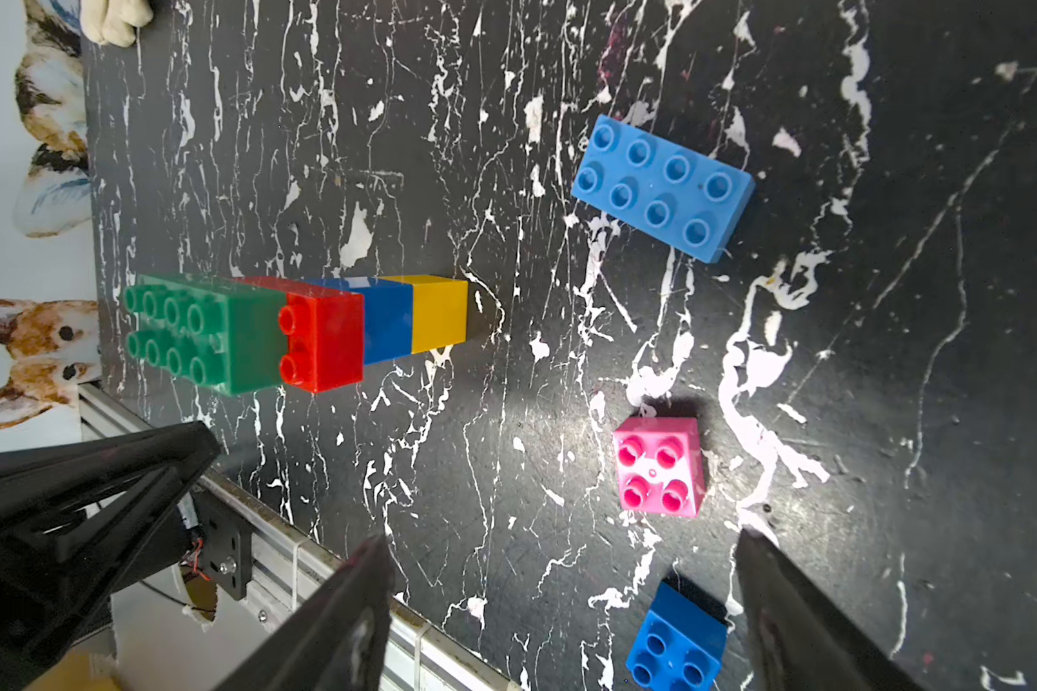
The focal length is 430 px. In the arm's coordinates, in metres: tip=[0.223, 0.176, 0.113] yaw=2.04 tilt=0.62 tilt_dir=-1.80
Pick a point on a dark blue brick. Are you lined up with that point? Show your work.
Dark blue brick: at (678, 641)
Going straight down, the gripper lands at: (675, 433)
Gap right in the image ≈ 0.003 m
Gap up in the image ≈ -0.081 m
Image right, in the arm's axes = (cos(yaw), sin(yaw)) = (cos(2.04), sin(2.04)) = (-0.452, 0.892)
Image up, in the arm's axes = (-sin(yaw), cos(yaw)) = (-0.892, -0.452)
Move = gap right × image right + gap up × image up = 0.003 × (-0.452, 0.892) + (-0.081) × (-0.892, -0.452) = (0.071, 0.039) m
Target = tip + move = (0.223, 0.176) + (0.071, 0.039) = (0.294, 0.215) m
Length of the move = √(0.071² + 0.039²) = 0.081 m
Lined up (within 0.02 m)? 0.081 ≥ 0.02, so no
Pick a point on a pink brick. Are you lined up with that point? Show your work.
Pink brick: at (659, 467)
Going straight down, the gripper lands at: (675, 433)
Gap right in the image ≈ -0.007 m
Gap up in the image ≈ -0.013 m
Image right, in the arm's axes = (cos(yaw), sin(yaw)) = (cos(2.04), sin(2.04)) = (-0.452, 0.892)
Image up, in the arm's axes = (-sin(yaw), cos(yaw)) = (-0.892, -0.452)
Move = gap right × image right + gap up × image up = -0.007 × (-0.452, 0.892) + (-0.013) × (-0.892, -0.452) = (0.015, 0.000) m
Target = tip + move = (0.223, 0.176) + (0.015, 0.000) = (0.238, 0.176) m
Length of the move = √(0.015² + 0.000²) = 0.015 m
Lined up (within 0.02 m)? 0.015 < 0.02, so yes
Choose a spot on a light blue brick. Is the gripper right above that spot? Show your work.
Light blue brick: at (665, 189)
Going straight down, the gripper lands at: (675, 433)
Gap right in the image ≈ -0.005 m
Gap up in the image ≈ 0.087 m
Image right, in the arm's axes = (cos(yaw), sin(yaw)) = (cos(2.04), sin(2.04)) = (-0.452, 0.892)
Image up, in the arm's axes = (-sin(yaw), cos(yaw)) = (-0.892, -0.452)
Move = gap right × image right + gap up × image up = -0.005 × (-0.452, 0.892) + 0.087 × (-0.892, -0.452) = (-0.075, -0.044) m
Target = tip + move = (0.223, 0.176) + (-0.075, -0.044) = (0.148, 0.132) m
Length of the move = √((-0.075)² + (-0.044)²) = 0.087 m
Lined up (within 0.02 m)? 0.087 ≥ 0.02, so no
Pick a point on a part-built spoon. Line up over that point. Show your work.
Part-built spoon: at (294, 331)
Going straight down, the gripper lands at: (675, 433)
Gap right in the image ≈ -0.112 m
Gap up in the image ≈ 0.039 m
Image right, in the arm's axes = (cos(yaw), sin(yaw)) = (cos(2.04), sin(2.04)) = (-0.452, 0.892)
Image up, in the arm's axes = (-sin(yaw), cos(yaw)) = (-0.892, -0.452)
Move = gap right × image right + gap up × image up = -0.112 × (-0.452, 0.892) + 0.039 × (-0.892, -0.452) = (0.016, -0.118) m
Target = tip + move = (0.223, 0.176) + (0.016, -0.118) = (0.239, 0.058) m
Length of the move = √(0.016² + (-0.118)²) = 0.119 m
Lined up before the move (within 0.02 m)? 0.119 ≥ 0.02, so no
